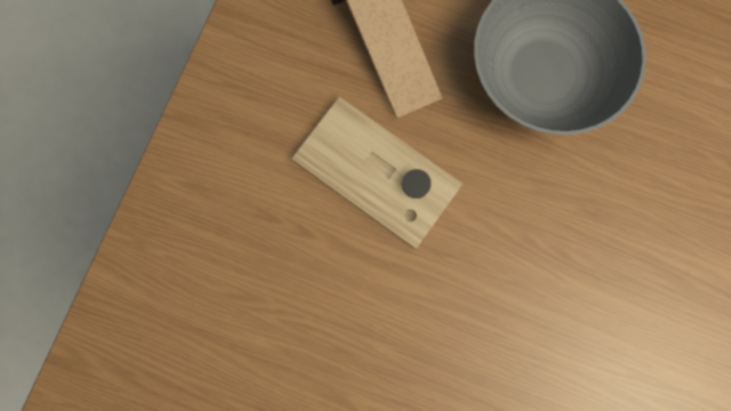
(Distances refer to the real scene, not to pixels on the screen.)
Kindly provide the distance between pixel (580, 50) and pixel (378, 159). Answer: 21.3 cm.
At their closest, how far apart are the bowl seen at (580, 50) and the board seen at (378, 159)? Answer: 6.9 cm.
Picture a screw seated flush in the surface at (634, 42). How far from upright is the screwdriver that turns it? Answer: 69 deg.
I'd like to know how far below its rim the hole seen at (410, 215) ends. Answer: 0.7 cm.
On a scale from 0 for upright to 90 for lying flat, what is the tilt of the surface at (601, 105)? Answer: 36 deg.
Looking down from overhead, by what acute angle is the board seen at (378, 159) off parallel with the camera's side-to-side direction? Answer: 36 deg.
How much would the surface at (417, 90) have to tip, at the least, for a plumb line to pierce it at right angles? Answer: 14 deg.
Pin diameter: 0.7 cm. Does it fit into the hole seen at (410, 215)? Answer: Yes.
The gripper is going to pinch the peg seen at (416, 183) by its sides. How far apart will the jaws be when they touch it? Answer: 2.6 cm.
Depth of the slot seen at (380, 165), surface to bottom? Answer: 0.4 cm.
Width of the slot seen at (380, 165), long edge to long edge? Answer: 1.2 cm.
